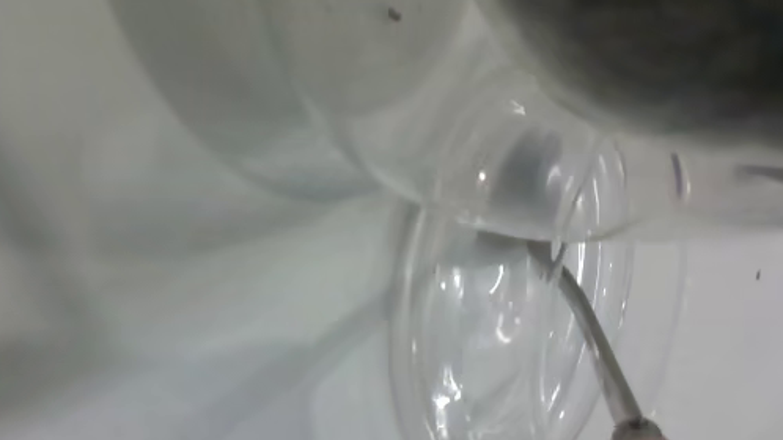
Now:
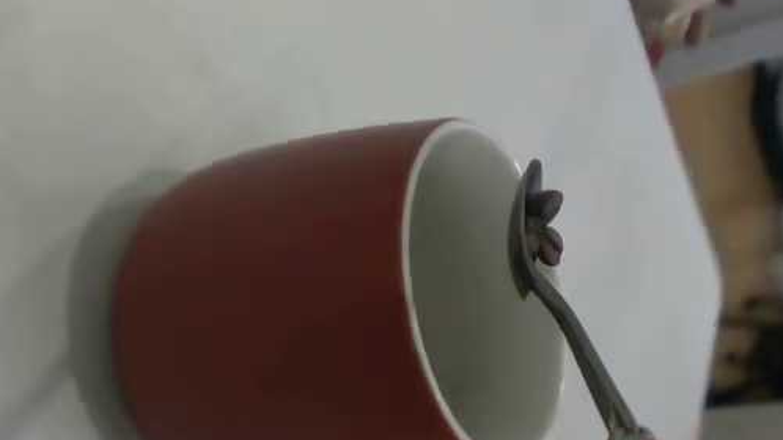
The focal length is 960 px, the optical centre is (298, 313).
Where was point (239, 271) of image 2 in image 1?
out of view
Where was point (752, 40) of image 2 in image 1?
out of view
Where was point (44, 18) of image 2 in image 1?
out of view
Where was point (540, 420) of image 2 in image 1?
out of view
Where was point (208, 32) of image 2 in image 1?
out of view
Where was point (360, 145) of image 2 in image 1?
out of view
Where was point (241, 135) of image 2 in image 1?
out of view
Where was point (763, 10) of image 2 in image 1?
out of view
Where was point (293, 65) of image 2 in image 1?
out of view
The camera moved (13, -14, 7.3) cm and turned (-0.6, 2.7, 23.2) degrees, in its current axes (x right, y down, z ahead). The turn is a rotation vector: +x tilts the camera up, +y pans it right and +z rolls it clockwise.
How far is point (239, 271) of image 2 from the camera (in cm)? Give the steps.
Same point in image 1: out of view, so can't triangulate
Depth by eye ≈ 19.9 cm
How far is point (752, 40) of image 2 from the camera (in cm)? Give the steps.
Same point in image 1: out of view, so can't triangulate
Depth by eye ≈ 115.7 cm
